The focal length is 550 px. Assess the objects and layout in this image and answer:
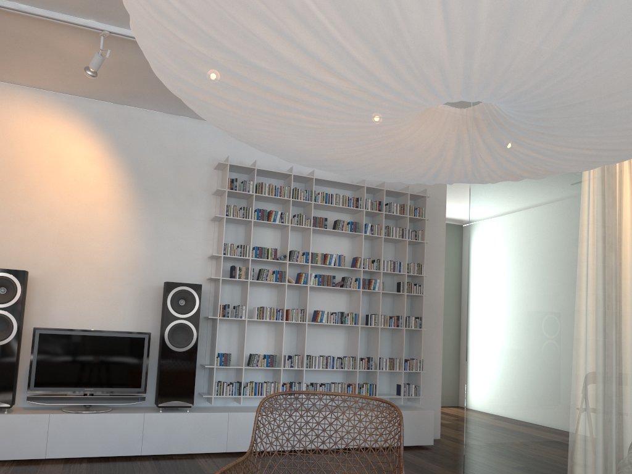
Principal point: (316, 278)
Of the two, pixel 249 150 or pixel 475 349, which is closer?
pixel 475 349

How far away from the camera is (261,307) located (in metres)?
4.63

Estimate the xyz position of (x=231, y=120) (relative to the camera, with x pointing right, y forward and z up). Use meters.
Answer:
(-0.20, 1.30, 0.38)

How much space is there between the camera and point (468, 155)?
1382 millimetres

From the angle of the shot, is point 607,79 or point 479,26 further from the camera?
point 607,79

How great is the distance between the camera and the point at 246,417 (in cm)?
437

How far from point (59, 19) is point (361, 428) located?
12.3 ft

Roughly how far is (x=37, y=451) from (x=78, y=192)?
197 cm

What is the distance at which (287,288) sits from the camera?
16.3 feet

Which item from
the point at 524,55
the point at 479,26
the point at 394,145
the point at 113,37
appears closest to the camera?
the point at 479,26

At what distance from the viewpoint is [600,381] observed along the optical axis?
217cm

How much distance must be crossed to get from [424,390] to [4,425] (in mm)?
3628

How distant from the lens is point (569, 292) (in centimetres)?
235

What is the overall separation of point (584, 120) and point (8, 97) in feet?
14.4

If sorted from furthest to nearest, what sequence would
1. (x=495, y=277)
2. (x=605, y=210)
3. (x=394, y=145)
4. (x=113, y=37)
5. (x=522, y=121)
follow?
(x=113, y=37)
(x=495, y=277)
(x=605, y=210)
(x=394, y=145)
(x=522, y=121)

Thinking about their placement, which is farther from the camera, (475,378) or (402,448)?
(475,378)

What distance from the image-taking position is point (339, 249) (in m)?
5.18

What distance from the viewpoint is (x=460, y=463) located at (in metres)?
4.39

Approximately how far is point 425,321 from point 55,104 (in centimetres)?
382

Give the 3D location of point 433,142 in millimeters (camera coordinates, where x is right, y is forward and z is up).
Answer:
(290, 1344, 334)

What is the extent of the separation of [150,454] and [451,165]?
347cm

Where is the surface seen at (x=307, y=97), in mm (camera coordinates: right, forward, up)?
(-18, 1081, 357)

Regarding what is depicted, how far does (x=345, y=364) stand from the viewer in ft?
16.0
